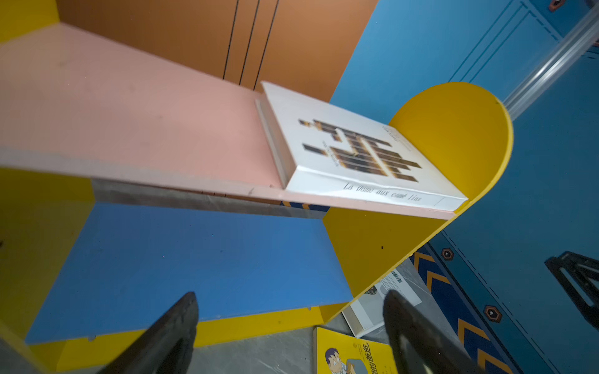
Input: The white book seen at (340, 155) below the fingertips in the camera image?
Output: no
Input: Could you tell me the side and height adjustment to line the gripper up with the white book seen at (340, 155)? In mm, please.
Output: right 52, up 16
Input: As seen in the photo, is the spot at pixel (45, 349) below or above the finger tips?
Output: below
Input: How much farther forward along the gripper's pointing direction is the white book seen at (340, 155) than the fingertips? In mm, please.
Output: 141
